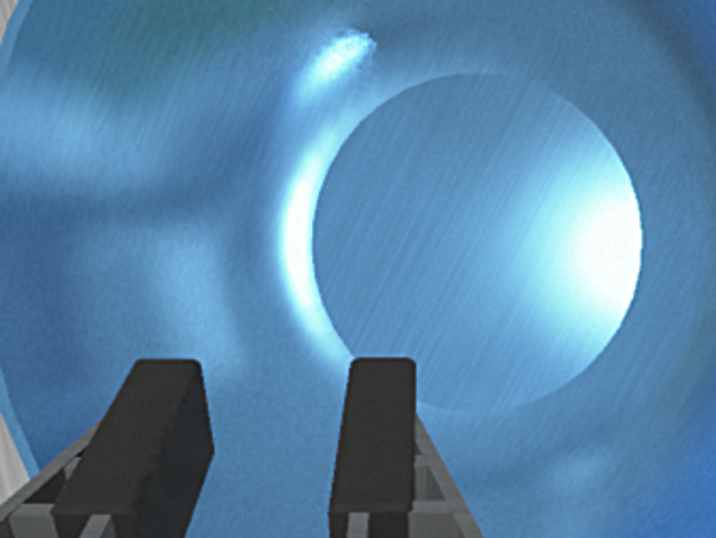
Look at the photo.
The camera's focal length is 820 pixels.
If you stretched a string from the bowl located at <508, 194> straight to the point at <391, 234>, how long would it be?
~1.1 in
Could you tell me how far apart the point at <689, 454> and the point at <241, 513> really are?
~3.7 in
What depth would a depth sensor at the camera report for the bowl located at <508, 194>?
~7.1 in
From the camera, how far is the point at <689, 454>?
~6.1 in
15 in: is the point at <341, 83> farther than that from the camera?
no
